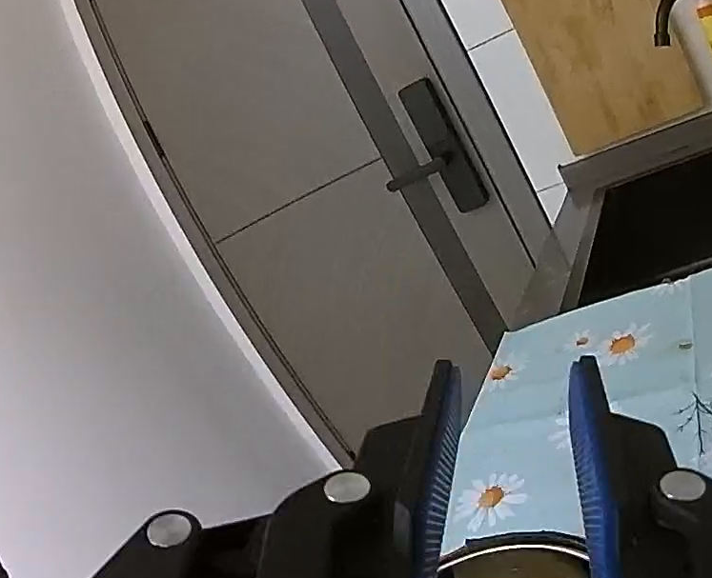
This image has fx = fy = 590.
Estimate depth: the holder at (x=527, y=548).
It's roughly 0.17 metres from the lens.

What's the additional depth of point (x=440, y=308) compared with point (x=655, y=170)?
Point (x=440, y=308) is farther by 0.46 metres.

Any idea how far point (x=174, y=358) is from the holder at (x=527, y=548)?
About 1.48 metres.

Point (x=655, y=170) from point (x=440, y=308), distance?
Roughly 0.60 metres in a straight line.

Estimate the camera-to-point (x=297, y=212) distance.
Somewhere near 1.40 metres.

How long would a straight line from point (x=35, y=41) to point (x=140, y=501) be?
approx 1.21 metres

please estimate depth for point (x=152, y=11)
Maybe 1.31 metres.

